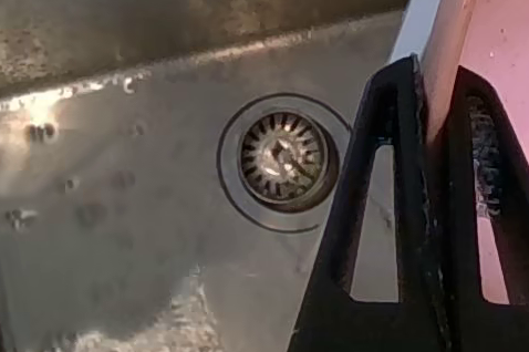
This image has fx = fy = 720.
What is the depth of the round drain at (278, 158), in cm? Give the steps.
Actual size ≈ 11.8 cm
Endpoints: (260, 225), (296, 95)
Apparent size = √((296 − 260)² + (225 − 95)²) = 135 px
Depth = focal length × actual size ÷ apparent size = 720 × 11.8 ÷ 135 = 62.9 cm
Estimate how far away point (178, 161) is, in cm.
58.8
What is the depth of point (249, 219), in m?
0.585
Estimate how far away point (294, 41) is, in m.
0.644
